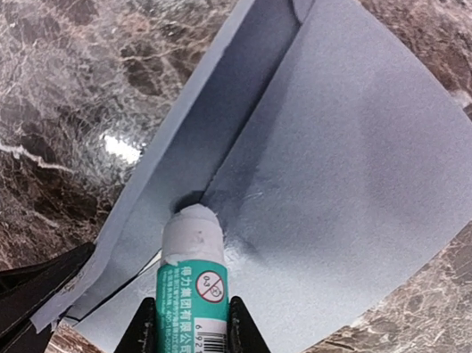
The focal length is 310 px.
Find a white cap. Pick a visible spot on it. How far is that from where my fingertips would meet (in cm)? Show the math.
Where the fingertips would meet: at (191, 310), depth ≈ 9.4 cm
White cap: at (192, 233), depth ≈ 9.5 cm
Forward = object depth − fingertip depth = 9.5 − 9.4 = 0.1 cm
Right of the fingertips ≈ 0.0 cm
Down from the fingertips ≈ -2.7 cm
Distance = √(forward² + right² + down²) = √(0.1² + 0.0² + (-2.7)²) = 2.7 cm
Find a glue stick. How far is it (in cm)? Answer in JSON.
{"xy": [192, 299], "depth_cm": 8.0}
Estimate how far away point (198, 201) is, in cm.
10.8
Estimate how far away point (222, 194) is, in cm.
10.4
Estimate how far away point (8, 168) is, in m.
0.138
